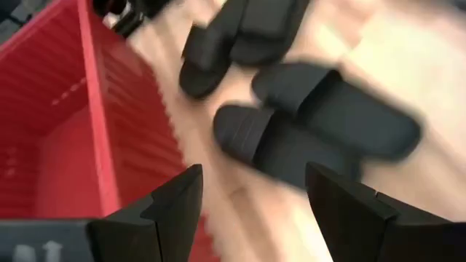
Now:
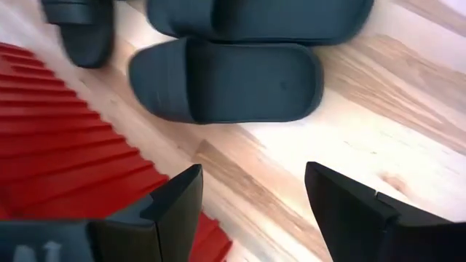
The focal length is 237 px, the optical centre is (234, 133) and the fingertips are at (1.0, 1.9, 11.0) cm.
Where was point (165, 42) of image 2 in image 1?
[257, 108]
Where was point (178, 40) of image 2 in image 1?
[267, 110]
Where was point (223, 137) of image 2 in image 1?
[262, 189]
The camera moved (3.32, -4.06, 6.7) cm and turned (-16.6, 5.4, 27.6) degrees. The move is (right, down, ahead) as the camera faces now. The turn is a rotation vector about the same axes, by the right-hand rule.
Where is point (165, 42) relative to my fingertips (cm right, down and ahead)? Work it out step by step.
In image 1: (257, 108)
Lens distortion: small
Corrected for the turn = (257, 108) rotated by (16.6, -5.4, -27.6) degrees = (204, 34)
Parallax in x = 204 - 165 = 39 px
Pixels from centre = 204 - 234 = -30 px
Depth = (focal length * move right - pixels from centre * move ahead) / parallax = (237 * 3.32 - (-30) * 6.7) / 39 = (786.84 - (-201)) / 39 = 987.84 / 39 = 25.3 cm
Right of the camera = (x - centre x) * depth / focal length = (165 - 234) * 25.3 / 237 = -7.4 cm
Down from the camera = (y - centre y) * depth / focal length = (42 - 133) * 25.3 / 237 = -9.7 cm
From the fingertips = (right, down, depth) - fingertips = (-7.4, -9.7, 25.3) - (1.0, 1.9, 11.0) = (-8.4, -11.6, 14.3) cm
Between the fingers? no
